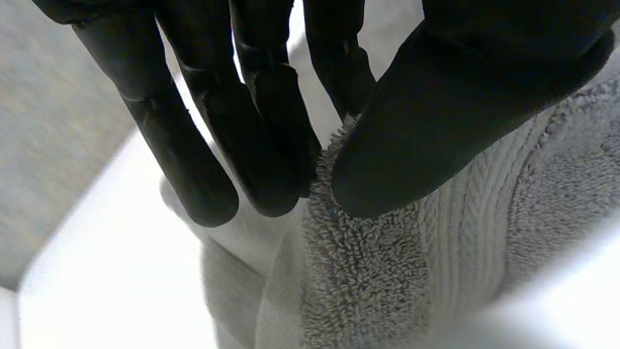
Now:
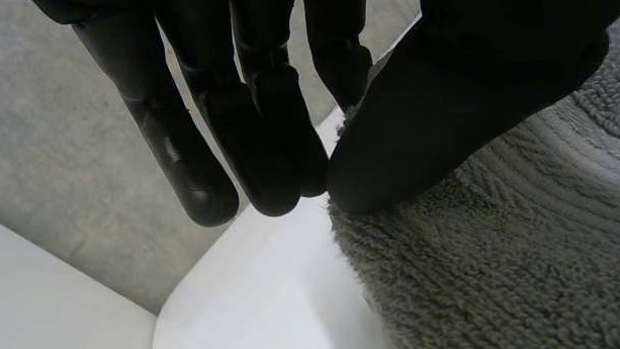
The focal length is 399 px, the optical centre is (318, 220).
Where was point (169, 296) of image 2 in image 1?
[25, 272]
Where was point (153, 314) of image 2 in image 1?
[12, 291]
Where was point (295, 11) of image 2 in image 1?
hidden
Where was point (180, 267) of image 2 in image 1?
[33, 244]
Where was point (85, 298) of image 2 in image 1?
out of view
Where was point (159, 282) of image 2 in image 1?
[12, 261]
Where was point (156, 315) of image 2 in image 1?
[14, 292]
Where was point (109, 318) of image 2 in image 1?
out of view
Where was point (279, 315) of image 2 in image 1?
[132, 263]
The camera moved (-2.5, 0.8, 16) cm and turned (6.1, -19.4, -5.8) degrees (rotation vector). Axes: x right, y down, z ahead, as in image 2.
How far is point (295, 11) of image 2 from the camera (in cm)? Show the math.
Same point in image 1: hidden, so can't triangulate
Depth ≈ 51.3 cm
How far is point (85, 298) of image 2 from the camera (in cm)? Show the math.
Same point in image 1: out of view, so can't triangulate
Depth ≈ 48.6 cm
